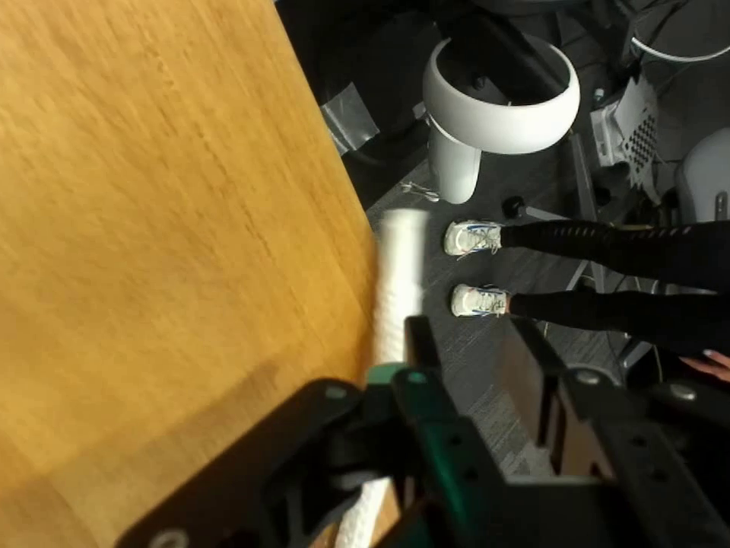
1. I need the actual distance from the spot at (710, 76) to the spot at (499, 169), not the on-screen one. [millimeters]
1483
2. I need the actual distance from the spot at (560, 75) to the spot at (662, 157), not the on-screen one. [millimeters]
2434
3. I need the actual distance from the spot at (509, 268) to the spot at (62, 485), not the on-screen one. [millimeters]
1760
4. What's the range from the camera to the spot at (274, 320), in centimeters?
20.6
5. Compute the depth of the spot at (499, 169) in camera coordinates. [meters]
1.775
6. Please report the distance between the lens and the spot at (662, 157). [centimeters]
242.0
